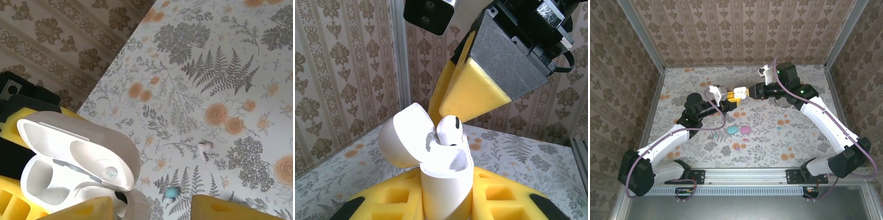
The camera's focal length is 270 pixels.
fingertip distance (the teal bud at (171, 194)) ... 363 mm
